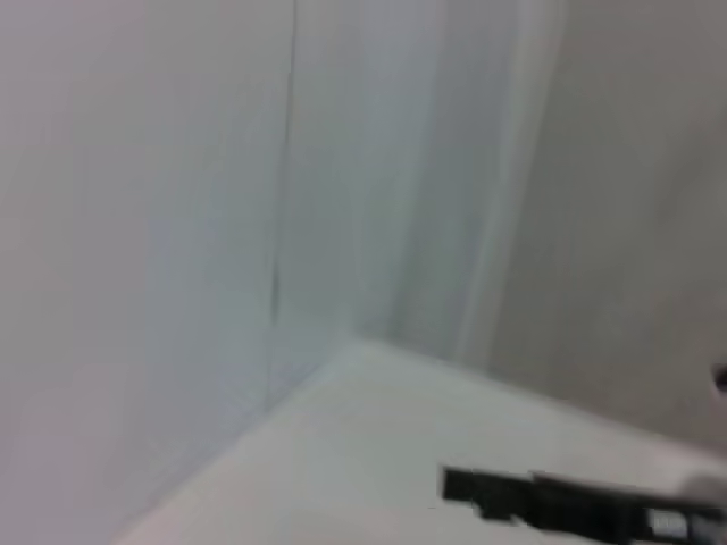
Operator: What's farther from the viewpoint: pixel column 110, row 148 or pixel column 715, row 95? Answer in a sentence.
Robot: That would be pixel column 715, row 95.
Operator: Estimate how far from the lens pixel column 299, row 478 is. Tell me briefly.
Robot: 59.0 centimeters.
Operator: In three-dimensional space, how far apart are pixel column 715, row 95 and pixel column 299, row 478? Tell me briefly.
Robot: Roughly 103.8 centimeters.
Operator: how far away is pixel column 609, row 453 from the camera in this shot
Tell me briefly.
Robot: 68.7 centimeters from the camera.
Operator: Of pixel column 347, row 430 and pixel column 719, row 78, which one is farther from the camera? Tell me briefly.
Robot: Pixel column 719, row 78, by depth.
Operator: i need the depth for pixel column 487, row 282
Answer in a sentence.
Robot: That's 133.5 centimeters.
